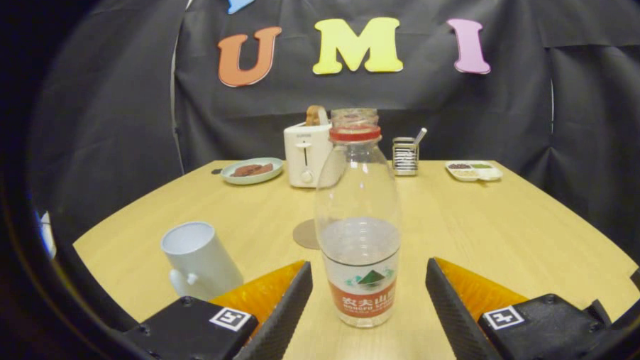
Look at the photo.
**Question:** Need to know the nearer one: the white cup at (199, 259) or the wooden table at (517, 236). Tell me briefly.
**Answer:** It looks like the white cup is nearer.

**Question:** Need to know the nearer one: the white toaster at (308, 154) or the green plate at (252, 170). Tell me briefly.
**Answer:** It looks like the white toaster is nearer.

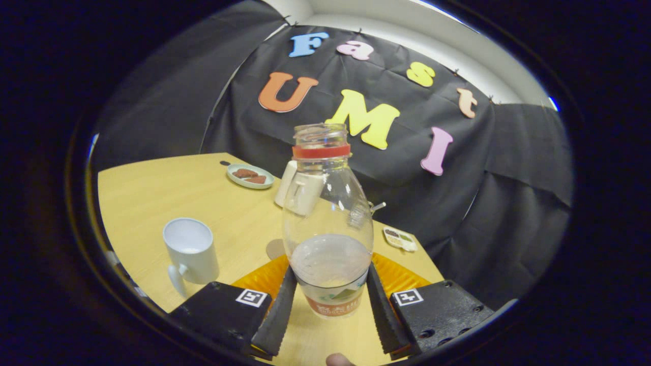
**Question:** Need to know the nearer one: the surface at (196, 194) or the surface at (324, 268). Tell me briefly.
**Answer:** It looks like the surface at (324, 268) is nearer.

